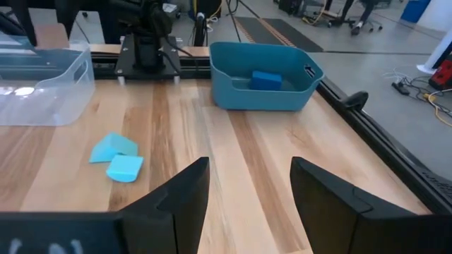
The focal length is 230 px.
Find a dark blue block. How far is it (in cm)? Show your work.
Pixel: (266, 80)
Opposite edges: (250, 79), (282, 83)
Span in pixels = √((282 - 250)² + (83 - 79)²) = 32 px
Physical span ≈ 6.6 cm
Depth = focal length × physical span / span in pixels = 230 × 6.6 / 32 = 47.4 cm
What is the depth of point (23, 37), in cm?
38.3
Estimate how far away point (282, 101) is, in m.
0.42
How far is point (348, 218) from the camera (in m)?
0.06
